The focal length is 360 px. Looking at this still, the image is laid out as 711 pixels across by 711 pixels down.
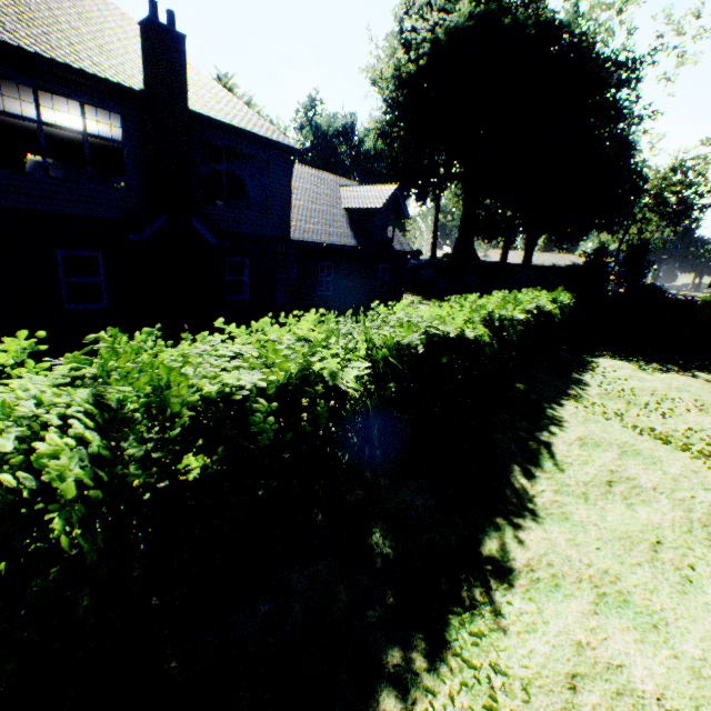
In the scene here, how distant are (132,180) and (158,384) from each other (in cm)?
1072

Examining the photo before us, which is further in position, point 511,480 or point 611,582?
point 511,480

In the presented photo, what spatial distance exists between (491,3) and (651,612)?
44721 millimetres

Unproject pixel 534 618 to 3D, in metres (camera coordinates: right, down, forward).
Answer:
(1.93, 2.83, 3.83)

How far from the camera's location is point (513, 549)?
15.4 ft

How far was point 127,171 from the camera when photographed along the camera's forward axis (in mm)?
10336

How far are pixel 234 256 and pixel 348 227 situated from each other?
7.88m

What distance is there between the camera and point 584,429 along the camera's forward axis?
26.0 ft

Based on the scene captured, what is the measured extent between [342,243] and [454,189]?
46014mm

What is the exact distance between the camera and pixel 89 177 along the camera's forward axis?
31.8 ft

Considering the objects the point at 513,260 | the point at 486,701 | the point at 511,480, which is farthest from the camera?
the point at 513,260

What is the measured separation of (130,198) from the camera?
10531 millimetres

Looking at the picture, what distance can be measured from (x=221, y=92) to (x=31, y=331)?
1053cm

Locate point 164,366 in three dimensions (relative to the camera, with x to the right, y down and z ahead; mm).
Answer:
(-1448, 80, 2701)

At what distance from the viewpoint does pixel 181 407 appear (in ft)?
9.04

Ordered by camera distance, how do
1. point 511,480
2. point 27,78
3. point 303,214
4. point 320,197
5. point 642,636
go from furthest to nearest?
point 320,197, point 303,214, point 27,78, point 511,480, point 642,636

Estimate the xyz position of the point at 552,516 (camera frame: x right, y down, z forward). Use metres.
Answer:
(3.03, 2.46, 5.46)

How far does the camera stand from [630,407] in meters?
10.1

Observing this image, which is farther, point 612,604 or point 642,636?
point 612,604

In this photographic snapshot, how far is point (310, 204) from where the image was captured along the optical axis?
60.2 ft

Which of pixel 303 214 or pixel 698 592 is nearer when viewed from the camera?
pixel 698 592

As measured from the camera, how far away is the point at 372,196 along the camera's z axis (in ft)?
66.2

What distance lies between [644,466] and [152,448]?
8207mm
